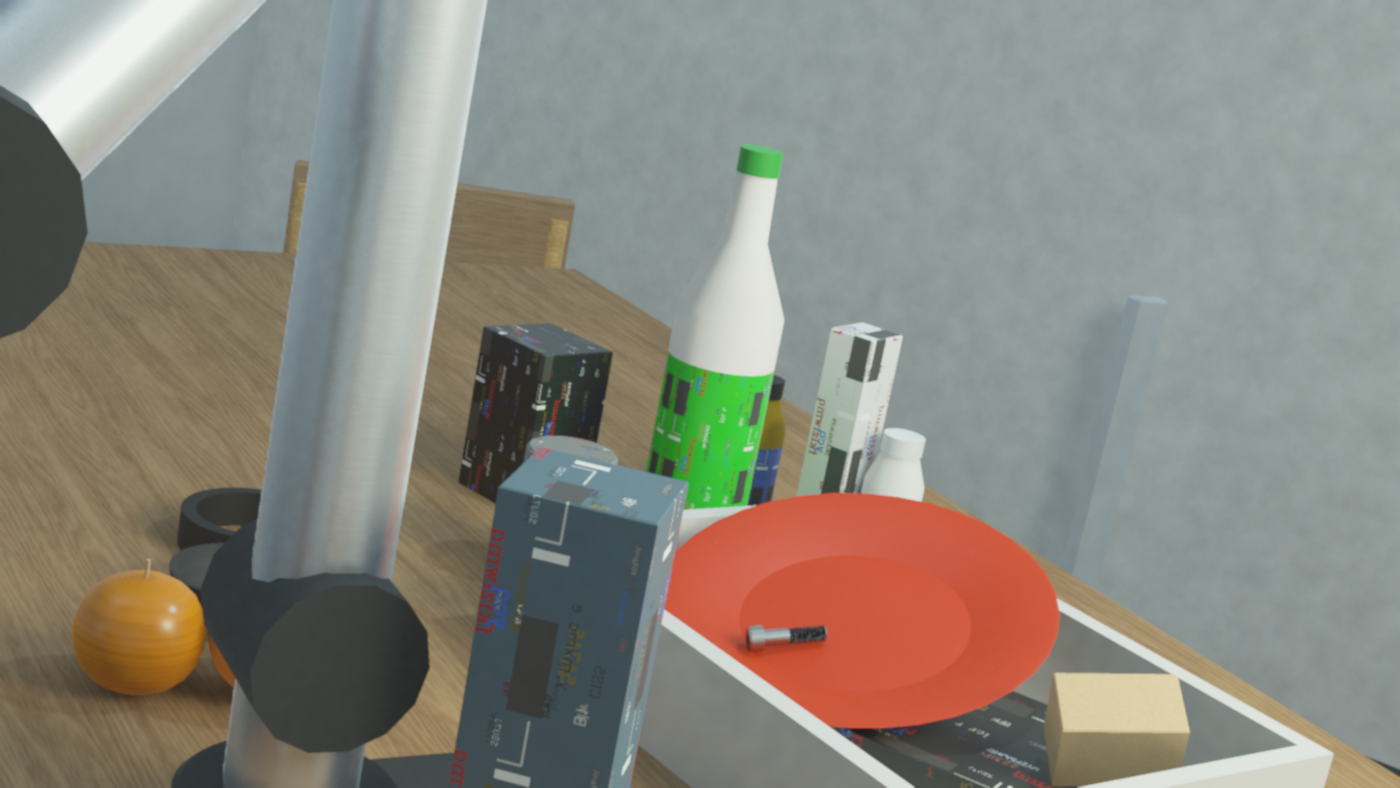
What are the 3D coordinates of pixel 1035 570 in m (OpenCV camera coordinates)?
(0.208, 0.109, 1.267)

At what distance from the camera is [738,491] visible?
1.445m

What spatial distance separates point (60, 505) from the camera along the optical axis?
135.7 centimetres

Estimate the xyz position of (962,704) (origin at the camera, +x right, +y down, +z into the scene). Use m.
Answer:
(0.148, 0.175, 1.154)

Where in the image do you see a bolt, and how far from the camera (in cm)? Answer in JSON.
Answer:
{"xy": [782, 636], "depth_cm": 121.7}

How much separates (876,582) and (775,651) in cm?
9.7

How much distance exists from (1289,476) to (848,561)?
274.2 centimetres

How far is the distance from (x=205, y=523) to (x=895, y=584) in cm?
44.0

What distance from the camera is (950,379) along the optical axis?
421.4 cm

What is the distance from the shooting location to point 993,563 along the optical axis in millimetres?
1283

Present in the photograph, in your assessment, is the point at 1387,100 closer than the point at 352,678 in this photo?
No

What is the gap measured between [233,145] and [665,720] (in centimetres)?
429.7

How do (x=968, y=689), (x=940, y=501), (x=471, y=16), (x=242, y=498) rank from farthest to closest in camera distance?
1. (x=940, y=501)
2. (x=242, y=498)
3. (x=968, y=689)
4. (x=471, y=16)

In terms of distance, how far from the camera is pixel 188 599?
1.108 metres

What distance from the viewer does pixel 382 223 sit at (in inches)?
34.43

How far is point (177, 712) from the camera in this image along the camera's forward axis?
110.4cm

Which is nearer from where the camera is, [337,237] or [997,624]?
[337,237]

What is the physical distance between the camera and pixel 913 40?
416.3 cm
